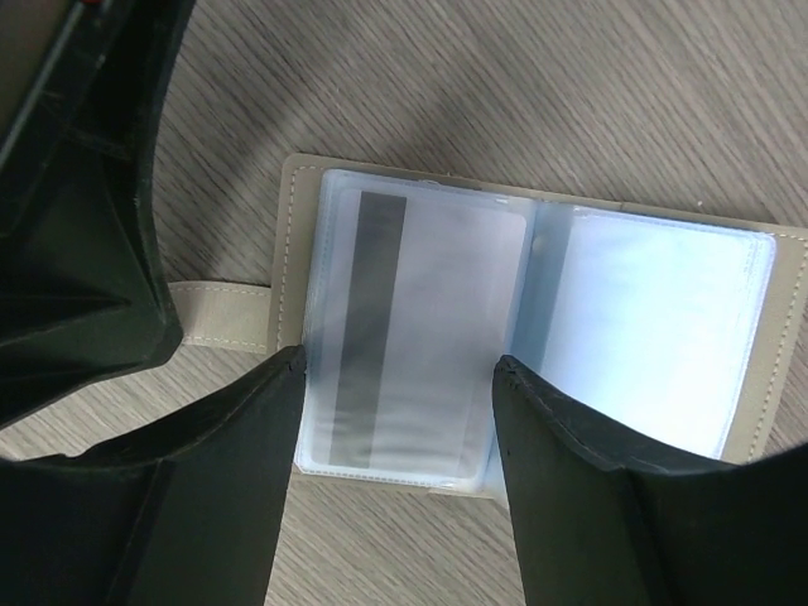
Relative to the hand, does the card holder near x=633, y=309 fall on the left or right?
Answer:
right
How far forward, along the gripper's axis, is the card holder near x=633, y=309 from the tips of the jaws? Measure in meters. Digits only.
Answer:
0.012
